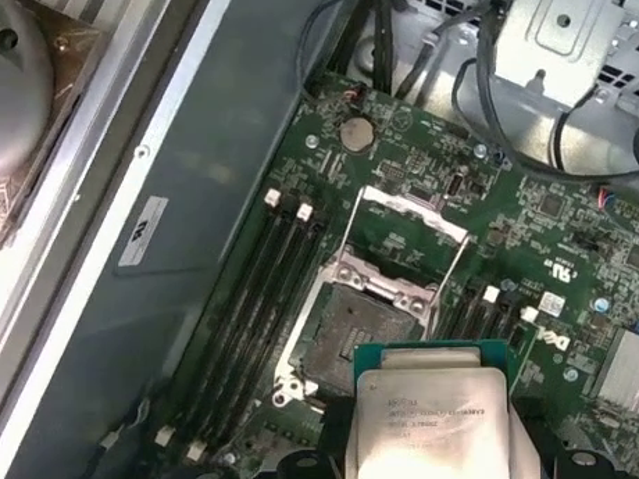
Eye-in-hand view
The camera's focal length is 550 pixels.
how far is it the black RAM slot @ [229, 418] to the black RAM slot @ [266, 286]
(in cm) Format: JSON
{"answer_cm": 7.9}
